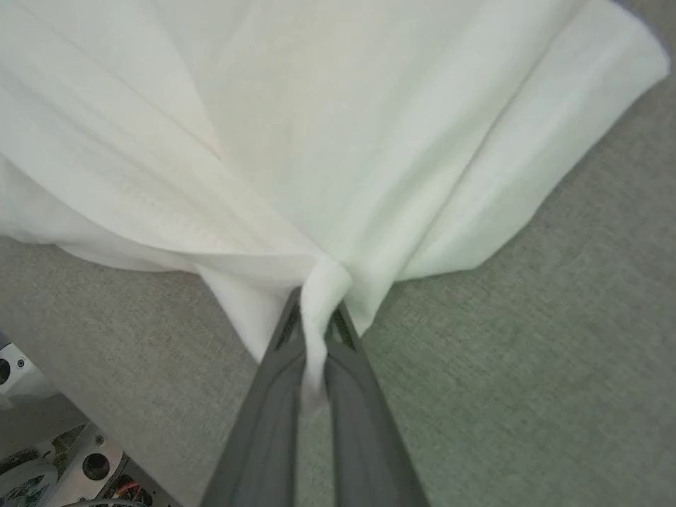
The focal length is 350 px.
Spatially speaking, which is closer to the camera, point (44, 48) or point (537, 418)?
point (537, 418)

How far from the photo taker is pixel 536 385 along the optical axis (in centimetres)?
10.5

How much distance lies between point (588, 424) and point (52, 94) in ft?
0.715

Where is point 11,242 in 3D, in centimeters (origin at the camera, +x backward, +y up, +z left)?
(-13.5, 0.5, 13.7)

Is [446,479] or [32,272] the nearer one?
[446,479]

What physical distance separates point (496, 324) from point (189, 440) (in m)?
0.114

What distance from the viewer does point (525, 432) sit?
0.103 m

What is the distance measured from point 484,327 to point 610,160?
0.218 feet

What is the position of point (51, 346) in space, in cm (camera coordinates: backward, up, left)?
(-13.0, -3.7, 11.7)

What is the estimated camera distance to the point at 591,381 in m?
0.104

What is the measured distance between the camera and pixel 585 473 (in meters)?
0.099

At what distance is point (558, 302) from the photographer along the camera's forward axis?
10.9cm

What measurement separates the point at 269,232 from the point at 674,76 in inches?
5.63

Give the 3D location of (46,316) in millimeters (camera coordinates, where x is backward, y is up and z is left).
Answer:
(-131, -25, 119)

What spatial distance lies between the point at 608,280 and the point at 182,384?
0.478ft

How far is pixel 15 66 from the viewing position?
5.20 inches

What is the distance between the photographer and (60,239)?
0.429 feet

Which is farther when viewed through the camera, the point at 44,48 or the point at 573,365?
the point at 44,48

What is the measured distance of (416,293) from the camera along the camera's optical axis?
0.113m

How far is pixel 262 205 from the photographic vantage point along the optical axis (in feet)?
0.389

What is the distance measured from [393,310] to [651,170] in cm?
9.2
